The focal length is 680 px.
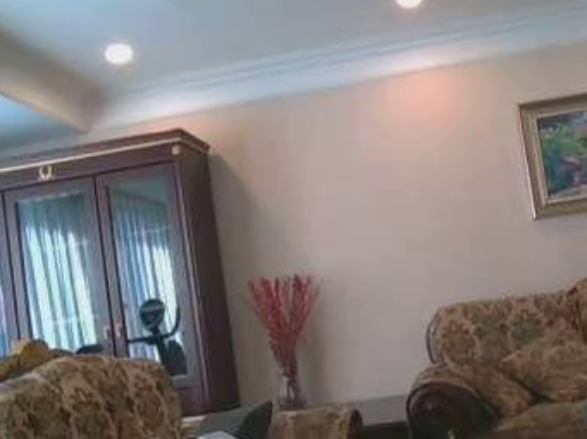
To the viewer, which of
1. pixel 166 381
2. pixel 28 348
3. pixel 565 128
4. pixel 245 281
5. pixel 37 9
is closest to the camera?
pixel 28 348

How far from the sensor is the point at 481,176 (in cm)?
371.1

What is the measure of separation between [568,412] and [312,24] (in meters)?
2.328

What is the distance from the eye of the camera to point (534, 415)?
2647 mm

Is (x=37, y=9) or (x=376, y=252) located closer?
(x=37, y=9)

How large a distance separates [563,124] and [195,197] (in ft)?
6.737

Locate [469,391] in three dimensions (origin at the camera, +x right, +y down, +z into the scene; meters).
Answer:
(0.740, 0.729, 2.765)

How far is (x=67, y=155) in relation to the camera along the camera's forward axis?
382.0 centimetres

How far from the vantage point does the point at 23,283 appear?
12.628 feet

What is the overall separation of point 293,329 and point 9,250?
1572mm

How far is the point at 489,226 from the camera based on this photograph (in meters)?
3.668

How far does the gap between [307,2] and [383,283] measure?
4.999 feet

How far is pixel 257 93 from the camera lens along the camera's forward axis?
13.409 ft

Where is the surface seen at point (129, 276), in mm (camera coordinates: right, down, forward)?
(-844, 306, 3730)

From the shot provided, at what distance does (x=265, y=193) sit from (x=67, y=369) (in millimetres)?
2119

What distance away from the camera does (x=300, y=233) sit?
3.927 m

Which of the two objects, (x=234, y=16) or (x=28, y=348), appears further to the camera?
(x=234, y=16)

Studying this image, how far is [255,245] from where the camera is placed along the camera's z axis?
398.5 centimetres

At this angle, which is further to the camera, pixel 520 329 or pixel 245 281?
pixel 245 281

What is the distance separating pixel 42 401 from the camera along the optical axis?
180.1cm

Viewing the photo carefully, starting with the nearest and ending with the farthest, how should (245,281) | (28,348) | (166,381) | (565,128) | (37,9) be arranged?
(28,348) < (166,381) < (37,9) < (565,128) < (245,281)

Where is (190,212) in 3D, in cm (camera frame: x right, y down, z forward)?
(-52.6, -3.0, 369.5)

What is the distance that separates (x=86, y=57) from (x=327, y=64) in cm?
128.9
